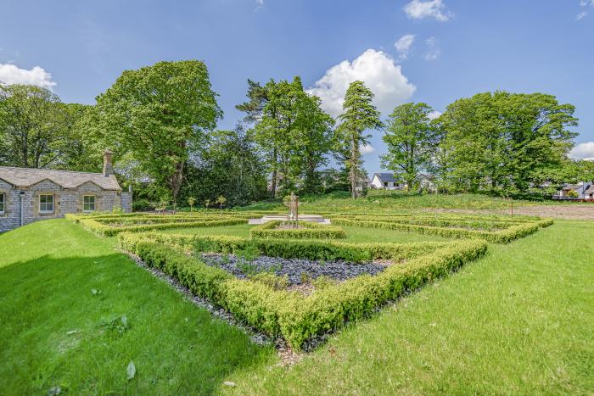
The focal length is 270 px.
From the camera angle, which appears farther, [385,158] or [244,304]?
[385,158]

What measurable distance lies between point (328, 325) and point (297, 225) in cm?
926

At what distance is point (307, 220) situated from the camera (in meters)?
15.9

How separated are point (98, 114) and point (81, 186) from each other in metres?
8.36

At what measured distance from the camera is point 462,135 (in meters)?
33.3

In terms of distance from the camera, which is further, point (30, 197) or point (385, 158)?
point (385, 158)

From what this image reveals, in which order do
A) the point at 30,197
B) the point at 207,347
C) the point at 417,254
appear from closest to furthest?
the point at 207,347 → the point at 417,254 → the point at 30,197

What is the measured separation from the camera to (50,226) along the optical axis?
14.4 m

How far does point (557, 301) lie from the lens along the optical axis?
4.27 meters

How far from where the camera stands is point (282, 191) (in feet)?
102

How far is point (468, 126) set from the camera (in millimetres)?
33156

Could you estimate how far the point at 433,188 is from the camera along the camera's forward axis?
38219 millimetres

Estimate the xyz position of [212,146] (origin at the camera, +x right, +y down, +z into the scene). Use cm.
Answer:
(-908, -556, 2912)

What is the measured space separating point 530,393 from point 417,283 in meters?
2.68

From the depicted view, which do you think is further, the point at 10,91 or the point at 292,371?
the point at 10,91

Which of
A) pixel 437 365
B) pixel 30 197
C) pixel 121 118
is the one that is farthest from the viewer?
pixel 121 118

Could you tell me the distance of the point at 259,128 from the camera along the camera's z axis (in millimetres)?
29984

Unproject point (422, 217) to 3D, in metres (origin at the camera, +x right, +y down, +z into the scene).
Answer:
(7.14, 1.11, 15.46)

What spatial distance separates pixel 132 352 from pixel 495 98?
4041 cm

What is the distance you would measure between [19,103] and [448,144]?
4639cm

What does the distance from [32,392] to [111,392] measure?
1051 millimetres

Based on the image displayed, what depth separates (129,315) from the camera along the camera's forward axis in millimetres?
4367

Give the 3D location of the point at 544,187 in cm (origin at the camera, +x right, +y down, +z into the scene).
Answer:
(2640, -109, 2892)
